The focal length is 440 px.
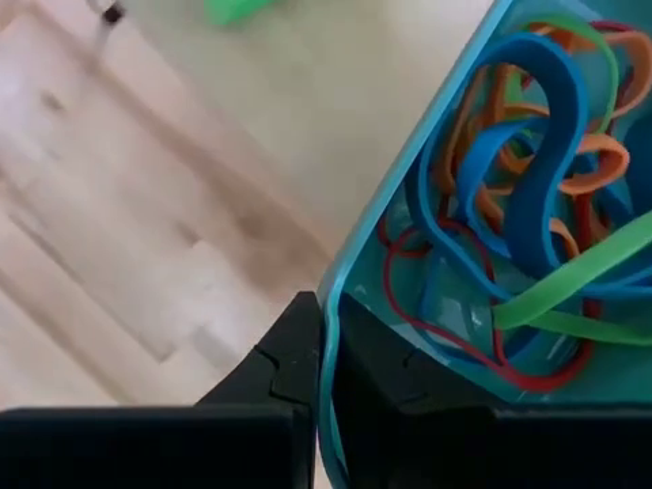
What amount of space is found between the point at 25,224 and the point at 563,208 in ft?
1.127

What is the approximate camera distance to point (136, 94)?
325 mm

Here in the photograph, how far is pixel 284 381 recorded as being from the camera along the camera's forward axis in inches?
2.52

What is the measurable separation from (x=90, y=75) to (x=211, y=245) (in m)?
0.160

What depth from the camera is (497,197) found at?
0.449 feet

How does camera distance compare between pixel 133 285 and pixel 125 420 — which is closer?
pixel 125 420

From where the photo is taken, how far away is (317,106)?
19.2 centimetres

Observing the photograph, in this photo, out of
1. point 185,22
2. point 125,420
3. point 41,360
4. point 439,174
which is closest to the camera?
point 125,420

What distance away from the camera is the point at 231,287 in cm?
32.8

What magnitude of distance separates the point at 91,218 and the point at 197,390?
0.152m

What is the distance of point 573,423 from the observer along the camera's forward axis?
0.120 ft

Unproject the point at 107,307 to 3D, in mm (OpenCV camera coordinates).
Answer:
(-163, 47, 318)

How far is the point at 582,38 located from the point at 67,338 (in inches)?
13.67

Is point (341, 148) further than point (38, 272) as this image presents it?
No

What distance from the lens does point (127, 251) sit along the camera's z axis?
1.051 feet

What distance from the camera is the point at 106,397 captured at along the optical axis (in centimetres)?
31.5

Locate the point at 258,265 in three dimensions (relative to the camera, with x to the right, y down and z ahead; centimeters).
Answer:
(-5.1, 1.6, 33.1)

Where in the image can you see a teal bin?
[401,265]
